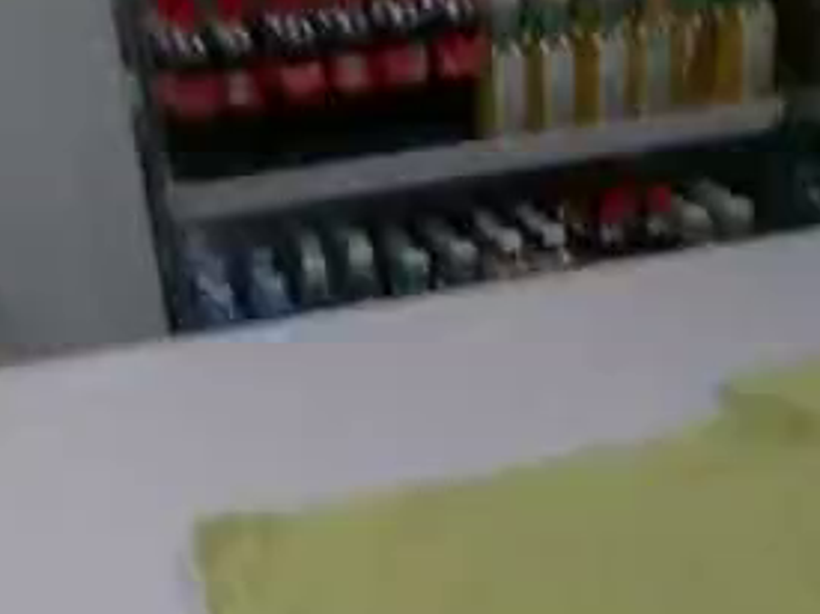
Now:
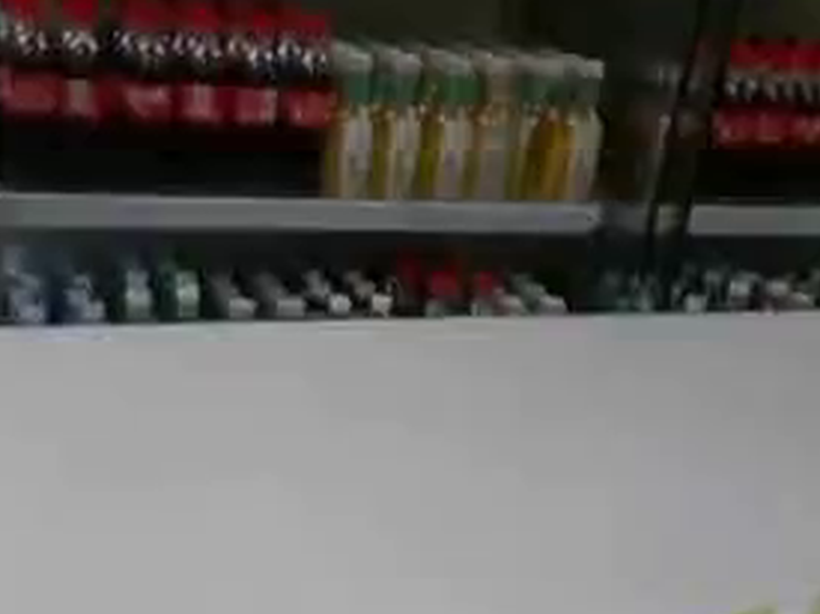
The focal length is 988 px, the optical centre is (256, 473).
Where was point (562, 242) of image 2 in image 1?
[743, 142]
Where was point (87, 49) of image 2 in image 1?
[240, 40]
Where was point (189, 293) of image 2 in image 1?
[362, 253]
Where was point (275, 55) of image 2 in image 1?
[420, 10]
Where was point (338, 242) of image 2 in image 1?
[504, 179]
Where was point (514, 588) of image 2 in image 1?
[626, 531]
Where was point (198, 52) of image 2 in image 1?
[344, 22]
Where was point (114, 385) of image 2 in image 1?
[287, 382]
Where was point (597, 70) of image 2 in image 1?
out of view
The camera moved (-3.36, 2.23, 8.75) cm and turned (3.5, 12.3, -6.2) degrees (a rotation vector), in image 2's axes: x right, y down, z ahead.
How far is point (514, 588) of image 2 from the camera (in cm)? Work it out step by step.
Same point in image 1: (626, 531)
Lens distortion: small
Corrected for the turn = (626, 531) rotated by (-3.5, -12.3, 6.2) degrees = (390, 614)
Shift in x = 390 − 514 = -124 px
Pixels from centre = 390 − 256 = 134 px
Depth = (focal length × move right − pixels from centre × move ahead) ÷ shift = (988 × (-3.36) − 134 × 8.75) ÷ (-124) = (-3319.68 − 1172.5) ÷ (-124) = -4492.18 ÷ (-124) = 36.2 cm
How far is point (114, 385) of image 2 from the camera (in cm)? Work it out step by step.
Same point in image 1: (287, 382)
Lens distortion: small
Corrected for the turn = (287, 382) rotated by (-3.5, -12.3, 6.2) degrees = (80, 434)
Shift in y = 434 − 385 = 49 px
Pixels from centre = 434 − 473 = -39 px
Depth = (focal length × move down − pixels from centre × move ahead) ÷ shift = (988 × 2.23 − (-39) × 8.75) ÷ 49 = (2203.24 − (-341.25)) ÷ 49 = 2544.49 ÷ 49 = 51.9 cm
